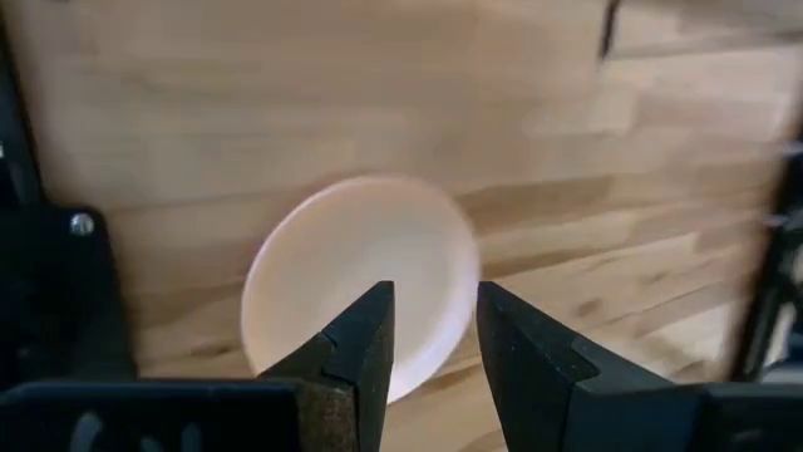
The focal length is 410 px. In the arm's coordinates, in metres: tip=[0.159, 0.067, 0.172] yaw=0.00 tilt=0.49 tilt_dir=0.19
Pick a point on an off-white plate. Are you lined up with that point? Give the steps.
Off-white plate: pixel (380, 227)
Going straight down, the gripper lands at: (288, 195)
Offset right in the image ≈ 0.065 m
Offset up in the image ≈ -0.030 m
Image right, in the arm's axes = (cos(yaw), sin(yaw)) = (cos(0.00), sin(0.00)) = (1.000, 0.000)
Image up, in the arm's axes = (-sin(yaw), cos(yaw)) = (0.000, 1.000)
Move = offset right × image right + offset up × image up = 0.065 × (1.000, 0.000) + (-0.030) × (0.000, 1.000) = (0.065, -0.030) m
Target = tip + move = (0.159, 0.067) + (0.065, -0.030) = (0.224, 0.037) m
Distance to move = √(0.065² + (-0.030)²) = 0.072 m
Lined up (within 0.02 m)? 0.072 ≥ 0.02, so no
